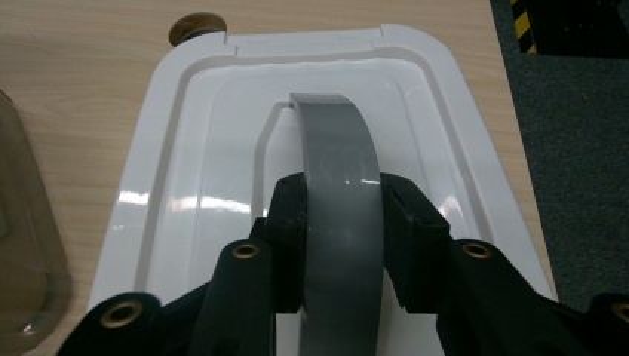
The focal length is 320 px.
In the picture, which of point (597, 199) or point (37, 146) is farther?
point (597, 199)

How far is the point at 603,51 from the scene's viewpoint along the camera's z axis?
1.099m

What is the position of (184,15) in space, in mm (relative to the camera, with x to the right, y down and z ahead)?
(-115, -144, 285)

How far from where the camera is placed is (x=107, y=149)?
22.4cm

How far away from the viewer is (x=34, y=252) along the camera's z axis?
191 mm

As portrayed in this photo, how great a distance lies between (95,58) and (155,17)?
63 millimetres

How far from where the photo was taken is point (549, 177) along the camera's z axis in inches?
35.54

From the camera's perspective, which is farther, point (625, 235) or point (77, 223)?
point (625, 235)

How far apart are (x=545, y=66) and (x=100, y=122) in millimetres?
1315

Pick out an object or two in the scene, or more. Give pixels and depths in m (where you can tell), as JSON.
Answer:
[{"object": "small dark round fitting", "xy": [195, 27], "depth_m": 0.288}, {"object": "white lid", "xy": [223, 171]}]

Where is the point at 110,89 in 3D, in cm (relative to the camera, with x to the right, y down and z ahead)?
(-15.7, -6.8, 24.8)

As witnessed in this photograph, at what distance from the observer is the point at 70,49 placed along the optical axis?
269mm

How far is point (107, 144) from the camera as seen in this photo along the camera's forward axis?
0.225 m

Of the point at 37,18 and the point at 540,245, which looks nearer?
the point at 540,245

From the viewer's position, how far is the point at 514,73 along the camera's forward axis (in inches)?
42.33

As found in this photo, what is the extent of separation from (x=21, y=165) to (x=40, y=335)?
117mm

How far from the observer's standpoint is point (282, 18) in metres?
0.278

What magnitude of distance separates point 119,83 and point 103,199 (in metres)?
0.099
